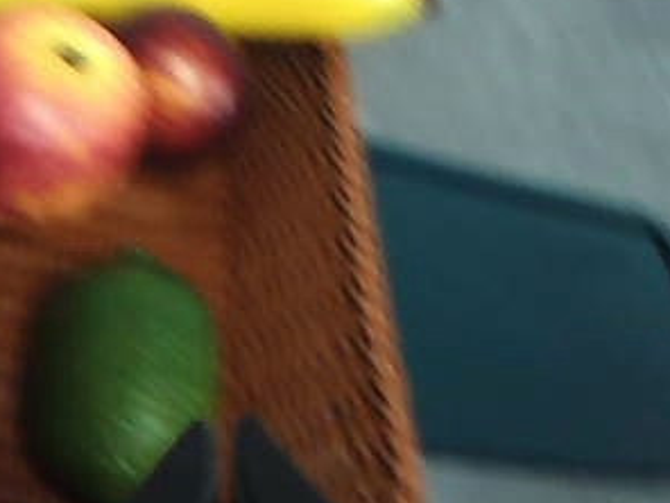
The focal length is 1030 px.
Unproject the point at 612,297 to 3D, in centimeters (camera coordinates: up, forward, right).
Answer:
(-2.3, 53.7, 13.8)

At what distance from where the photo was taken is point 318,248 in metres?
0.375

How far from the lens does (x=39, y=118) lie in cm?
30.1

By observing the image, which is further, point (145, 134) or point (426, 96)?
point (426, 96)

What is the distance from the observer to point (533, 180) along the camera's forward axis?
0.560 m

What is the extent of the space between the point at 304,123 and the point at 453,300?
116mm

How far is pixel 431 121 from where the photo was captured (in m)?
0.543

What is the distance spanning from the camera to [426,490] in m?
0.401

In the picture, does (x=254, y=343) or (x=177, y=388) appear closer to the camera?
(x=177, y=388)

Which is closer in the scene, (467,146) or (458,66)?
(467,146)

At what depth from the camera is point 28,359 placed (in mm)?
327

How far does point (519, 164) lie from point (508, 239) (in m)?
0.062

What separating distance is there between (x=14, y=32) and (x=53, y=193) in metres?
0.051

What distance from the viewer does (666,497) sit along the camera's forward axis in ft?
1.550

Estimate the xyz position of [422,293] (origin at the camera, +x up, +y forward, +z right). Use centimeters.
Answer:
(-1.8, 46.0, 3.8)

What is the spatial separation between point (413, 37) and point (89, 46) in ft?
0.962

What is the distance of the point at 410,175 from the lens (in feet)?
1.655

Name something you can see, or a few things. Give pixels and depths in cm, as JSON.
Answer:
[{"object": "avocado", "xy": [123, 372], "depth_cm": 28.5}]
